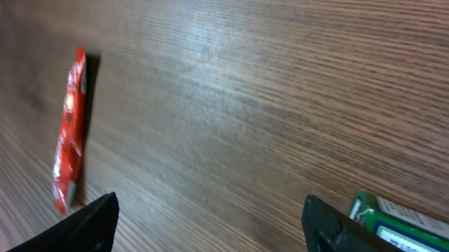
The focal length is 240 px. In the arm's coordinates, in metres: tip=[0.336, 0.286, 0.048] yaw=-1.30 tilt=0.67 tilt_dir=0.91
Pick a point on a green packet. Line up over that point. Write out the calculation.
Green packet: pixel (408, 229)
Going straight down, the gripper lands at: (251, 183)
Error right in the picture ≈ 0.072 m
Error up in the picture ≈ -0.012 m
Picture right, in the arm's axes = (cos(yaw), sin(yaw)) = (cos(-1.30), sin(-1.30)) = (0.267, -0.964)
Picture up, in the arm's axes = (-sin(yaw), cos(yaw)) = (0.964, 0.267)
Move = error right × picture right + error up × picture up = 0.072 × (0.267, -0.964) + (-0.012) × (0.964, 0.267) = (0.008, -0.073) m
Target = tip + move = (0.336, 0.286) + (0.008, -0.073) = (0.344, 0.213) m
Distance to move = √(0.008² + (-0.073)²) = 0.073 m
Already lined up (within 0.02 m)? 0.073 ≥ 0.02, so no
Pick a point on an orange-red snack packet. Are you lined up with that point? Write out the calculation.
Orange-red snack packet: pixel (68, 156)
Going straight down, the gripper lands at: (251, 183)
Error right in the picture ≈ -0.167 m
Error up in the picture ≈ 0.011 m
Picture right, in the arm's axes = (cos(yaw), sin(yaw)) = (cos(-1.30), sin(-1.30)) = (0.267, -0.964)
Picture up, in the arm's axes = (-sin(yaw), cos(yaw)) = (0.964, 0.267)
Move = error right × picture right + error up × picture up = -0.167 × (0.267, -0.964) + 0.011 × (0.964, 0.267) = (-0.034, 0.164) m
Target = tip + move = (0.336, 0.286) + (-0.034, 0.164) = (0.302, 0.450) m
Distance to move = √((-0.034)² + 0.164²) = 0.167 m
Lined up (within 0.02 m)? 0.167 ≥ 0.02, so no
